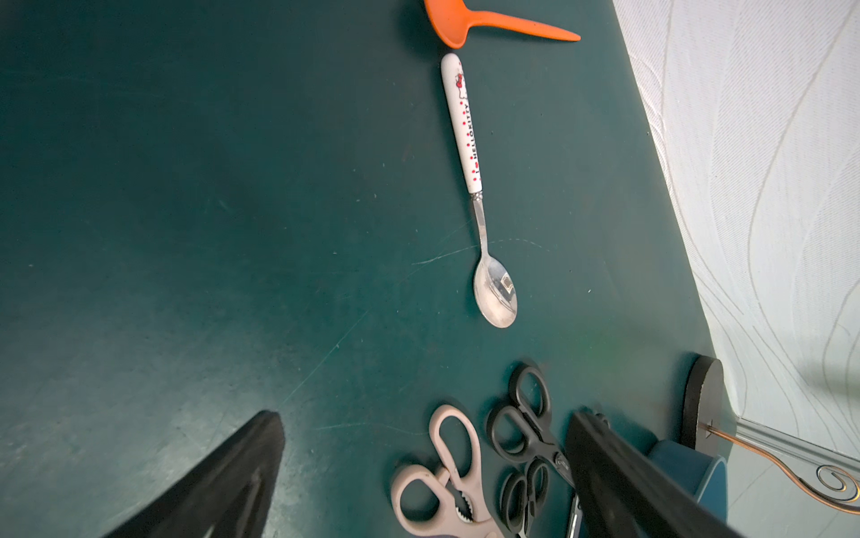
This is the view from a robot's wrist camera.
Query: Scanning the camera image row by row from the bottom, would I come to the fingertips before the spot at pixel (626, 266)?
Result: Yes.
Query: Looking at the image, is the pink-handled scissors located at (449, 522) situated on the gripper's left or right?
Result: The answer is right.
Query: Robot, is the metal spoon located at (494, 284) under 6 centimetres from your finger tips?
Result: no
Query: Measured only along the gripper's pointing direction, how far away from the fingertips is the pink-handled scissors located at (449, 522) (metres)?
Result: It's 0.052 metres.
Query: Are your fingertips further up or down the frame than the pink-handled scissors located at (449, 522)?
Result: In the frame, the fingertips appear further up.
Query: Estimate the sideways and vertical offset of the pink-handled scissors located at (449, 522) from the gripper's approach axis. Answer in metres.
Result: You'd move 0.017 metres right and 0.168 metres down.
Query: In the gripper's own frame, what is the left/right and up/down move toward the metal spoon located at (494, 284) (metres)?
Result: Move 0.049 metres right and 0.024 metres down.
